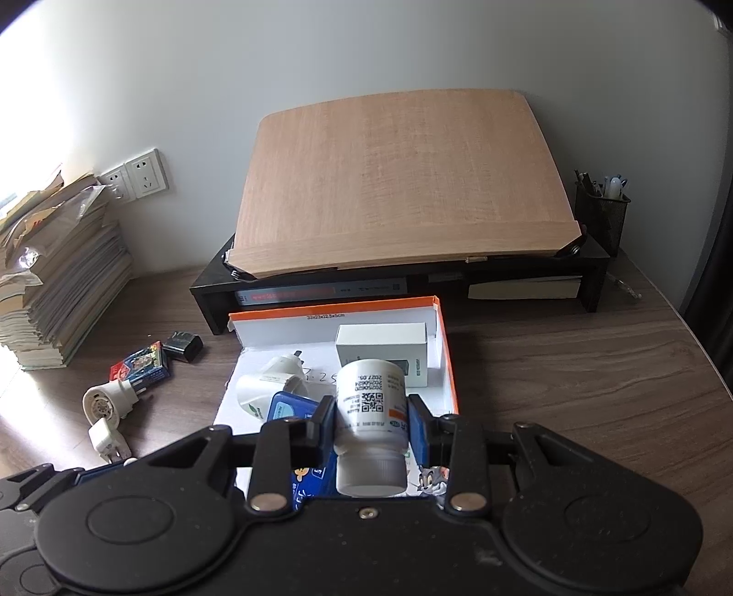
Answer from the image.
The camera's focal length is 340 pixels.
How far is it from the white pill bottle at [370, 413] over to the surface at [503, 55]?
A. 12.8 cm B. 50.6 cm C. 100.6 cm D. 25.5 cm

B. 50.6 cm

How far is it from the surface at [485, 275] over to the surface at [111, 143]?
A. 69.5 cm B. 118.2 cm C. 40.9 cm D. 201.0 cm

A. 69.5 cm

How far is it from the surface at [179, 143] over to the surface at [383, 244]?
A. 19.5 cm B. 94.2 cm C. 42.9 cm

C. 42.9 cm

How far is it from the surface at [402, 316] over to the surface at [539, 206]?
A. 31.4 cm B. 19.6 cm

B. 19.6 cm

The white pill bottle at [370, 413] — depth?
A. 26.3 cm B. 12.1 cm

B. 12.1 cm

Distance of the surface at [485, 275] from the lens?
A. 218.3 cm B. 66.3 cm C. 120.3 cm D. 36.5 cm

D. 36.5 cm

